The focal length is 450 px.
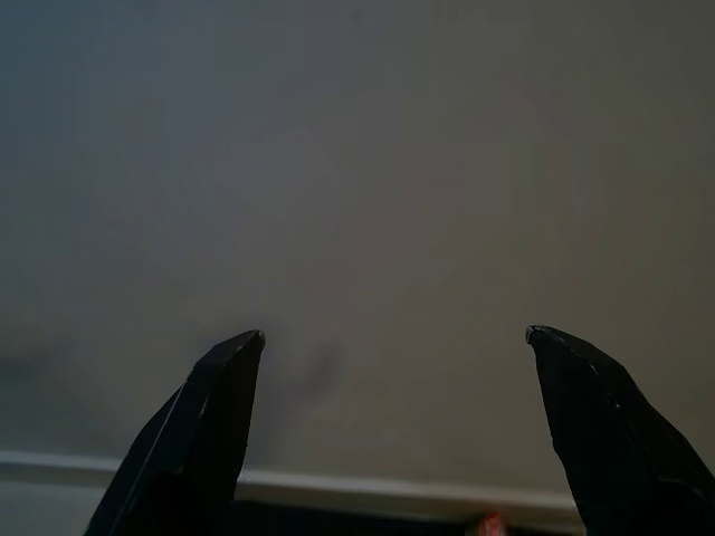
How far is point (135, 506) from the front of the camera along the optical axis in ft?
0.206

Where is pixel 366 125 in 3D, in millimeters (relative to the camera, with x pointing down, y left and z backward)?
(-85, -7, -277)

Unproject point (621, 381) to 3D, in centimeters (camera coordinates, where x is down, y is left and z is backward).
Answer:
(2.1, -4.8, -8.1)

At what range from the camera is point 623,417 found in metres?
0.074

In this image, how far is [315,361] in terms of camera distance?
0.437 metres

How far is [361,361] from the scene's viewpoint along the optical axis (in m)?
0.429

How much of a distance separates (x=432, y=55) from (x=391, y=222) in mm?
115

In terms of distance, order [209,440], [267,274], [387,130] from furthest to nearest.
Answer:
[267,274] → [387,130] → [209,440]

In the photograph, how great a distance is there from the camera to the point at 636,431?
0.072 meters

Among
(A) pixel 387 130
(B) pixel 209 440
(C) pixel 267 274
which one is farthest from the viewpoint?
(C) pixel 267 274

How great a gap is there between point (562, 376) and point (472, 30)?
20.6cm

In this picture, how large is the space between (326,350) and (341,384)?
0.179ft

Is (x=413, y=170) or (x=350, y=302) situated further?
(x=350, y=302)

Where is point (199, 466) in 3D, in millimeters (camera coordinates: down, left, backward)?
(33, 25, -73)

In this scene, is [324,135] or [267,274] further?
[267,274]

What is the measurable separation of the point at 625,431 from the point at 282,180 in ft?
0.881

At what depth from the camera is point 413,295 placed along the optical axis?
0.366 m

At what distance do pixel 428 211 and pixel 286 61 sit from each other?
132mm

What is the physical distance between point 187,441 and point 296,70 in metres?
0.236

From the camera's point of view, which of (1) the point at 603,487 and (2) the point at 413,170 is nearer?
(1) the point at 603,487

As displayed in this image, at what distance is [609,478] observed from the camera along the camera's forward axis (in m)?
0.076

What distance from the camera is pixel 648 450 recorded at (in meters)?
0.069

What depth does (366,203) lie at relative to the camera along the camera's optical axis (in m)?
0.314
